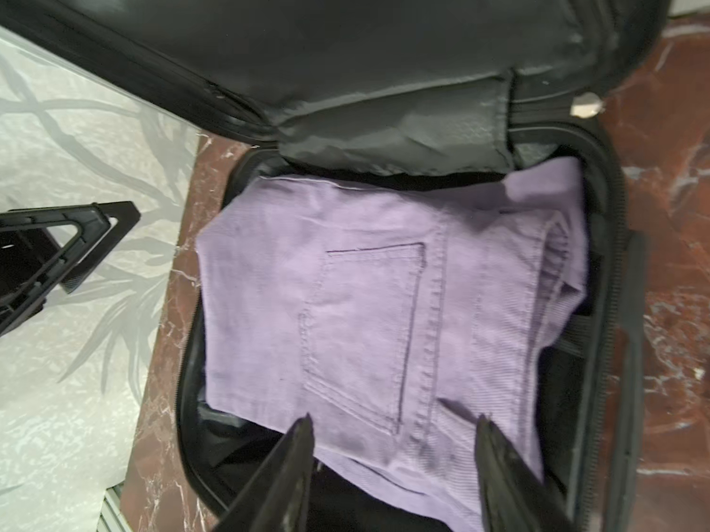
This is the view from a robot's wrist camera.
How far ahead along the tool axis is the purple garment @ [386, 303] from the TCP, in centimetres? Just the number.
14.9
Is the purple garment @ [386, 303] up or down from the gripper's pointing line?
down
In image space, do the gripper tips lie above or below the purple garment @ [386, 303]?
below
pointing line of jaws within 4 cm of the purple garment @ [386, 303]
no
